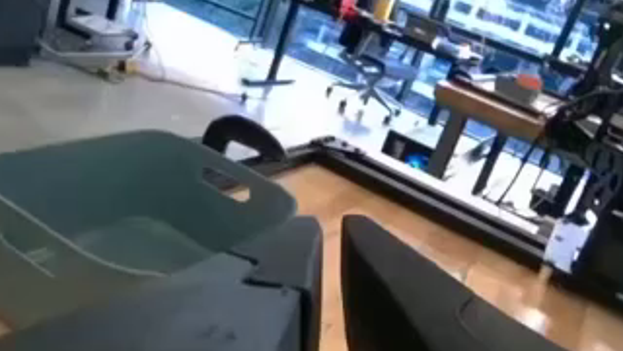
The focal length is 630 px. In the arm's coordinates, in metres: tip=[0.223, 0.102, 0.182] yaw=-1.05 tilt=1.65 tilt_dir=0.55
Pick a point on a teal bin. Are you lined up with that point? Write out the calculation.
Teal bin: at (106, 209)
Spot straight below the gripper: below the picture
Offset right in the picture ≈ -0.089 m
Offset up in the picture ≈ 0.355 m
Picture right, in the arm's axes = (cos(yaw), sin(yaw)) = (cos(-1.05), sin(-1.05)) = (0.498, -0.867)
Picture up, in the arm's axes = (-sin(yaw), cos(yaw)) = (0.867, 0.498)
Move = offset right * picture right + offset up * picture up = -0.089 * (0.498, -0.867) + 0.355 * (0.867, 0.498) = (0.263, 0.254) m
Goal = tip + move = (0.223, 0.102) + (0.263, 0.254) = (0.486, 0.356) m
Distance to move = sqrt(0.263^2 + 0.254^2) = 0.366 m
Lined up (within 0.02 m)? 0.366 >= 0.02, so no
